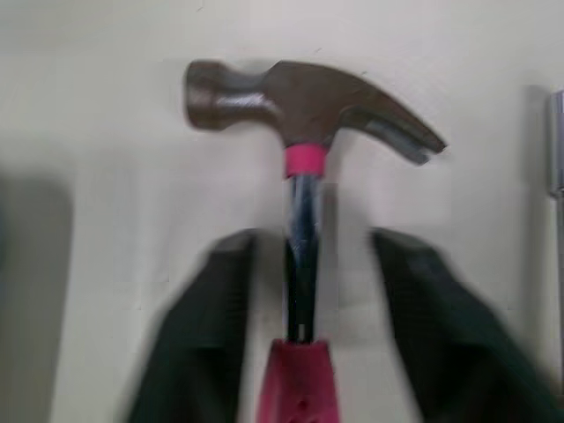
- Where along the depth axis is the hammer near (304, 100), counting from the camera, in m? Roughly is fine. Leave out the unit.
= 0.09
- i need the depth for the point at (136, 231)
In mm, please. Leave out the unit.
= 96
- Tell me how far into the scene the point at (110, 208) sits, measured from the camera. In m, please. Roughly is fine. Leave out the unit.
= 0.10
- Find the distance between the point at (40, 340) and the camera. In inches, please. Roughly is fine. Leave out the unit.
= 3
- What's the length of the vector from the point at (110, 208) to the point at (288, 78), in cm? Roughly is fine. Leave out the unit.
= 6
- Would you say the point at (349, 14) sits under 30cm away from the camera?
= yep
